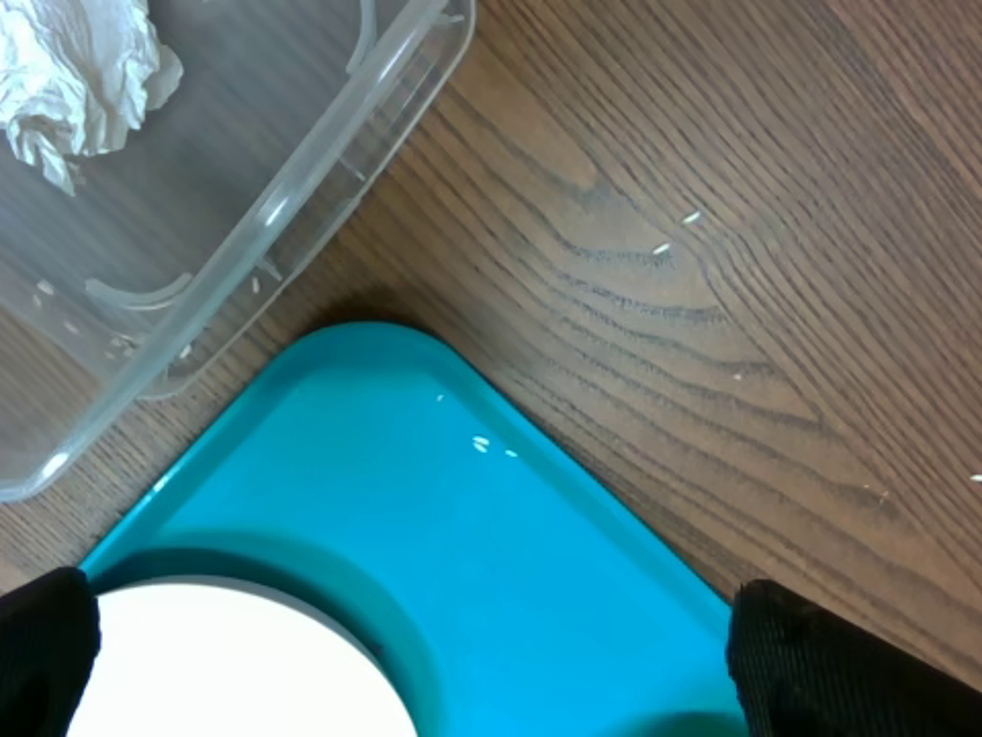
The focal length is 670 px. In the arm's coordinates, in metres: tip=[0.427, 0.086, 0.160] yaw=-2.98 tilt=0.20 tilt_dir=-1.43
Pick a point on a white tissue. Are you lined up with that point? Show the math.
White tissue: pixel (60, 70)
Where the gripper would land: (413, 352)
Gap right in the picture ≈ -0.103 m
Gap up in the picture ≈ 0.091 m
Picture right, in the arm's axes = (cos(yaw), sin(yaw)) = (cos(-2.98), sin(-2.98)) = (-0.987, -0.161)
Picture up, in the arm's axes = (-sin(yaw), cos(yaw)) = (0.161, -0.987)
Move = gap right × picture right + gap up × picture up = -0.103 × (-0.987, -0.161) + 0.091 × (0.161, -0.987) = (0.116, -0.073) m
New position = tip + move = (0.427, 0.086) + (0.116, -0.073) = (0.543, 0.013) m
Distance to move = √(0.116² + (-0.073)²) = 0.137 m
Lined up (within 0.02 m)? 0.137 ≥ 0.02, so no
